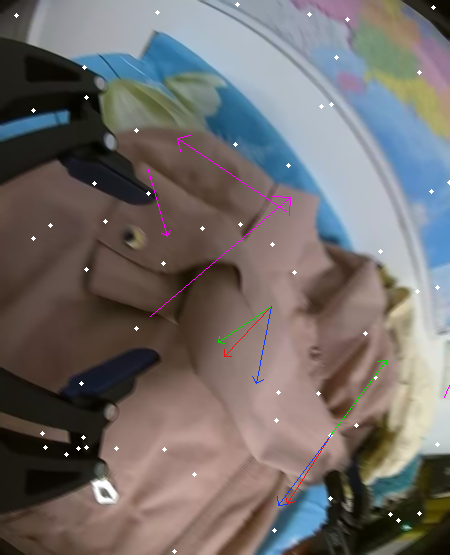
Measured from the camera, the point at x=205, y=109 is 264 mm away.
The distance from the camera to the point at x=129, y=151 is 136 mm.
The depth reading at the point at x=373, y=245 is 280 mm.
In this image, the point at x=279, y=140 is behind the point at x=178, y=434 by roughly 127 mm.
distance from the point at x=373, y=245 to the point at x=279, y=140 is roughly 208 mm
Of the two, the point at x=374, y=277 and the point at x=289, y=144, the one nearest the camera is the point at x=374, y=277.
